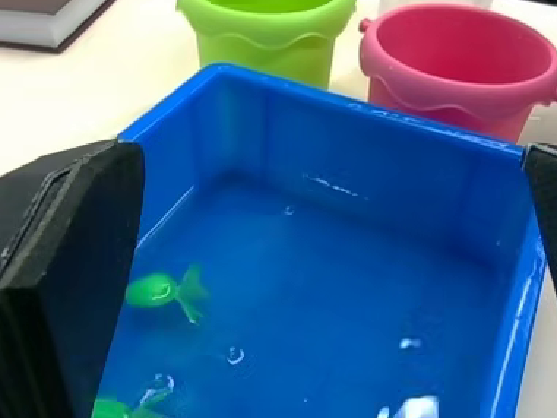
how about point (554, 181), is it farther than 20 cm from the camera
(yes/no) no
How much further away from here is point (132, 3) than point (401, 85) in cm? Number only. 28.1
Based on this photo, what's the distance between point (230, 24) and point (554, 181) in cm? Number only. 26.6
